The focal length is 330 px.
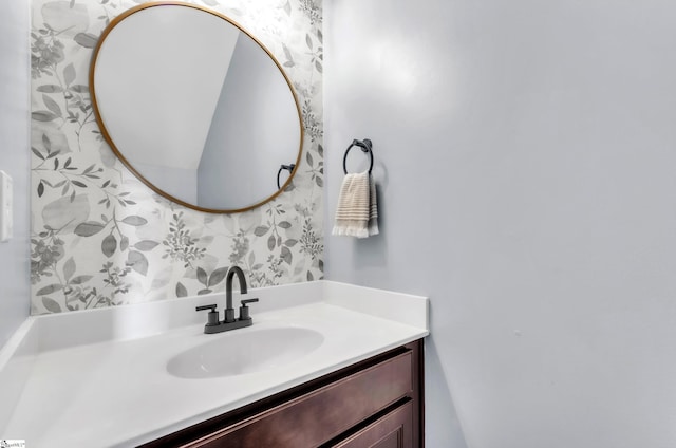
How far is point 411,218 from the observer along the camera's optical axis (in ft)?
3.80

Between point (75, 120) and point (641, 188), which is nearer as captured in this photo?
point (641, 188)

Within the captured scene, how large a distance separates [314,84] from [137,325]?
1.22 meters

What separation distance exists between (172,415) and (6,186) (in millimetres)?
533

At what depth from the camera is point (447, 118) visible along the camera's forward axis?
106 cm

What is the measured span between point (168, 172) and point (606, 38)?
4.21 ft

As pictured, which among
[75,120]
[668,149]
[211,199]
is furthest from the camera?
[211,199]

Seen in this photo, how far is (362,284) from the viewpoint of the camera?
134 cm

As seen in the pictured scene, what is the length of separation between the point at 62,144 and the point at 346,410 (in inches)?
42.9

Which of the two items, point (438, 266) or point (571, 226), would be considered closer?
point (571, 226)

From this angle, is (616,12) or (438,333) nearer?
(616,12)

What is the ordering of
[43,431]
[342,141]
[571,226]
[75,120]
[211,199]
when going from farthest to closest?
1. [342,141]
2. [211,199]
3. [75,120]
4. [571,226]
5. [43,431]

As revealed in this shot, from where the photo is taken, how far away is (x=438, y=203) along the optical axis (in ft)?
3.54

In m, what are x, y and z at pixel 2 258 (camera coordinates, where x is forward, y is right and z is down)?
(0.61, -0.62, 0.06)

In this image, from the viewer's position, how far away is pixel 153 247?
108 centimetres

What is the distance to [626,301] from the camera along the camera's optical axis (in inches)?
28.4

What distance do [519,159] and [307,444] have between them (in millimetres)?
908

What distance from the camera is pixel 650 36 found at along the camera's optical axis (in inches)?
27.4

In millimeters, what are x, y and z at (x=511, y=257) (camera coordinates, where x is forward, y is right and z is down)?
(910, 486, 93)

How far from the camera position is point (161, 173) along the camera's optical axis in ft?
3.63

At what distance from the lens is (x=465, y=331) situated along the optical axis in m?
1.00

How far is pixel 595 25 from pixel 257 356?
132 centimetres

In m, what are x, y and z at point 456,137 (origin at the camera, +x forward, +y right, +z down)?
(1.03, 0.38, -0.27)
